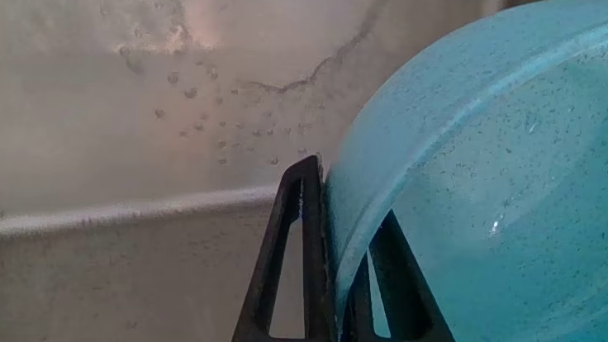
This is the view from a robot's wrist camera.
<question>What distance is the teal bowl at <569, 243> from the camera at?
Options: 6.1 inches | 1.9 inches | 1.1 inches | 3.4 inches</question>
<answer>6.1 inches</answer>
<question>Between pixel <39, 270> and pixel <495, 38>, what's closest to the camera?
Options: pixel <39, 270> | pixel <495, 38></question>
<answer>pixel <495, 38></answer>
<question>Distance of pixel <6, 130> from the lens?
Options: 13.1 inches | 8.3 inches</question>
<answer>13.1 inches</answer>
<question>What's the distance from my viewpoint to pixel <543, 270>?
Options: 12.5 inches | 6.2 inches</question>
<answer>6.2 inches</answer>
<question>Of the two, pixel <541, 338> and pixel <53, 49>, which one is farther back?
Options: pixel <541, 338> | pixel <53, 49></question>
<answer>pixel <53, 49></answer>
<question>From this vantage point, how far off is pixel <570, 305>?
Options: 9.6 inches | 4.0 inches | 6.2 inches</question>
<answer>6.2 inches</answer>
